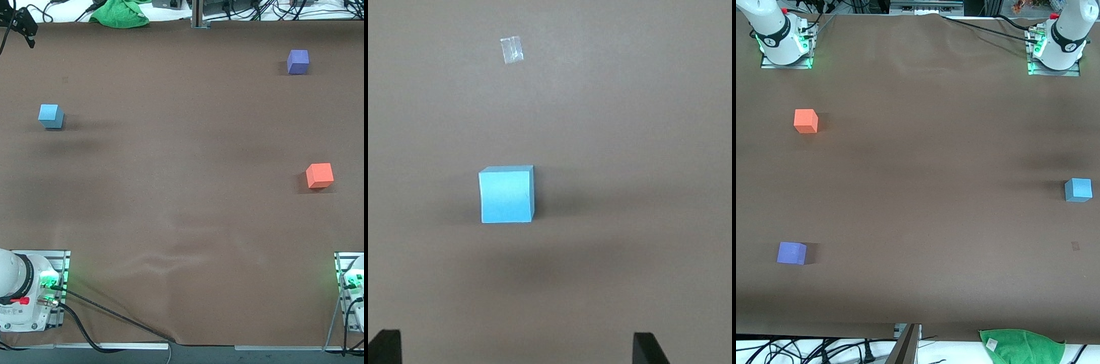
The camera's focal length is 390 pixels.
Should the end effector go left or right so it's aligned with the sky-blue block at (507, 195)? Answer in a sentence. -> From the hand's current position, the sky-blue block at (507, 195) is to the left.
How far must I push the gripper forward so the fingertips line up with the sky-blue block at (507, 195)? Answer in a sentence. -> For the fingertips to be even with the sky-blue block at (507, 195), the arm must advance 11.7 inches.
